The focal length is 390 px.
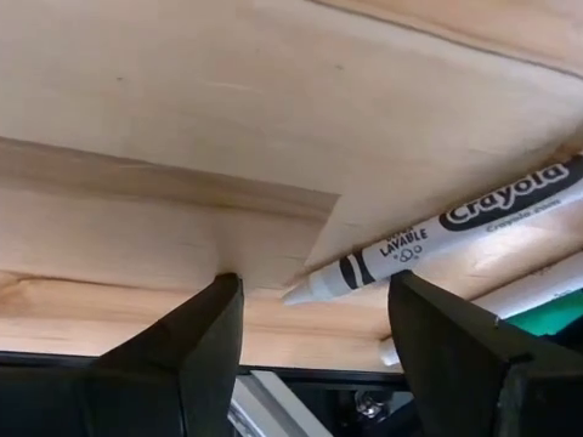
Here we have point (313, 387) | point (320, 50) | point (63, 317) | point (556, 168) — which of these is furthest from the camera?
point (313, 387)

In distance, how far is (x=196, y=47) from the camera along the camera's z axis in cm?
5.9

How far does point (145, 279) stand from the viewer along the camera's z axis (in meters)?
0.103

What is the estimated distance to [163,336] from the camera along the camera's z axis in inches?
2.60

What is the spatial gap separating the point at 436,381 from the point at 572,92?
0.059 m

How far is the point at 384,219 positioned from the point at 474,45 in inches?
1.62

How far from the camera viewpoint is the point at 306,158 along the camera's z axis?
0.076 meters

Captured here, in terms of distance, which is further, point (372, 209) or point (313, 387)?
point (313, 387)

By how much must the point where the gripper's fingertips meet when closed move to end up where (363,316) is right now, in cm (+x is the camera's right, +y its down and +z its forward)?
(1.5, 1.3, 1.8)

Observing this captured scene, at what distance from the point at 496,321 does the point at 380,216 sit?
31 mm

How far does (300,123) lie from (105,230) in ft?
0.166

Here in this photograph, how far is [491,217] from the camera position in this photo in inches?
3.41

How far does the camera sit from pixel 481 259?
10.8cm

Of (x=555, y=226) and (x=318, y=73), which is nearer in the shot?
(x=318, y=73)

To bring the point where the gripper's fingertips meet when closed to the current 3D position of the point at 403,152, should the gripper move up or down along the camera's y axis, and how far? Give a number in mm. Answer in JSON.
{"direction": "up", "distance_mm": 31}

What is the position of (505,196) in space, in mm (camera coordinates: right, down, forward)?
(46, -5, 85)

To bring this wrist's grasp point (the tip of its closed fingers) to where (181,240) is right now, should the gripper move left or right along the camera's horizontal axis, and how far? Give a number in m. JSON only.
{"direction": "left", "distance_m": 0.034}

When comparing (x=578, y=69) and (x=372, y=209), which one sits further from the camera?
(x=372, y=209)

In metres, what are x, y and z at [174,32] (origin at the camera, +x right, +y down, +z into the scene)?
(-0.017, -0.027, 0.057)

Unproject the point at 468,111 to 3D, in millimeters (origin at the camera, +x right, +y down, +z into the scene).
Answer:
(32, -19, 71)

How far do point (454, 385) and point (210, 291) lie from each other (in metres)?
0.052

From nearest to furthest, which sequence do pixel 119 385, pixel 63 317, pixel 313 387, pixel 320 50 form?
pixel 119 385 < pixel 320 50 < pixel 63 317 < pixel 313 387

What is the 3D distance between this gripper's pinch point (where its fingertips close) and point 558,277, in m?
0.065

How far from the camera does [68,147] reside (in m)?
0.070

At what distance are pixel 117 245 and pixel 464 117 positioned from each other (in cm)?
7.9

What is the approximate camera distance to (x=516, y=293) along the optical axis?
116 millimetres

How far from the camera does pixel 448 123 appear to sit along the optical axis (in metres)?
0.073
